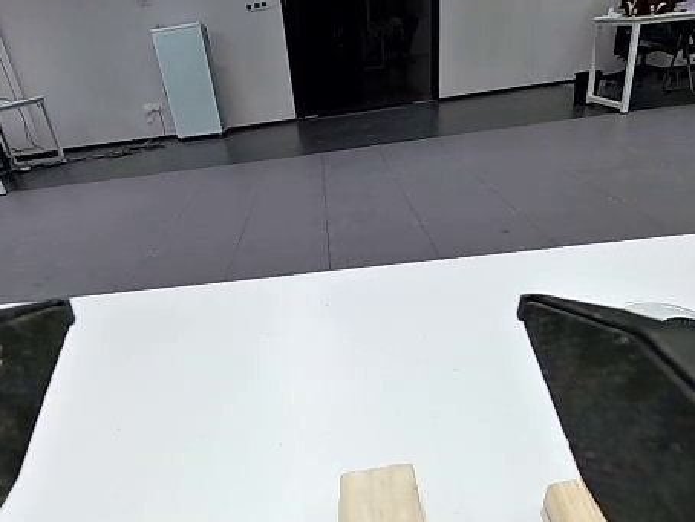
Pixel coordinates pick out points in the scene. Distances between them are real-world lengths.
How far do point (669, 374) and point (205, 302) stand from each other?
0.458 m

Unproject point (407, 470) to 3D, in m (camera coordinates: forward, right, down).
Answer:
(0.230, 0.031, 0.107)

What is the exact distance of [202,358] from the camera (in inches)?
14.92

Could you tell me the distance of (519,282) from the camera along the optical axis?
0.441 m

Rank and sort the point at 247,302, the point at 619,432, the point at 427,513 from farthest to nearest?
the point at 247,302 > the point at 427,513 > the point at 619,432

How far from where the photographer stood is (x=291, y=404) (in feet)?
1.039

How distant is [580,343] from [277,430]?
0.251m

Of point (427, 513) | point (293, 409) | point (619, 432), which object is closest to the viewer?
point (619, 432)

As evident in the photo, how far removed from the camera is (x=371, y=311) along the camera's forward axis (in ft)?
1.378

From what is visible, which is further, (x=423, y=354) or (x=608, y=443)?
(x=423, y=354)

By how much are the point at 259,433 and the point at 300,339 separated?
0.358 ft

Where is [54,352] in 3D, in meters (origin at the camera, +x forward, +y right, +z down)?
(0.087, -0.057, 0.018)

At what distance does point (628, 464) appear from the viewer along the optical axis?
67 millimetres

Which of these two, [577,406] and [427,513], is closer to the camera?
[577,406]

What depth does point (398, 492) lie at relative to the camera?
0.219 metres

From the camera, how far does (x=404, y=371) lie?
0.337 m

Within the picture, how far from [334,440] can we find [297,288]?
0.222 m

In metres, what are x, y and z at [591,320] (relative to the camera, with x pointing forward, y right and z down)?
(0.076, 0.039, 0.010)

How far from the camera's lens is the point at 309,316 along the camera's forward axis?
423 mm

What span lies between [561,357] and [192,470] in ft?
0.824

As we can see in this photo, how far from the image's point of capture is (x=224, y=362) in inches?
14.69

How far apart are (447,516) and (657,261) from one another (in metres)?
0.357

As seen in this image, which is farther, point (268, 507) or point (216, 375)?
point (216, 375)
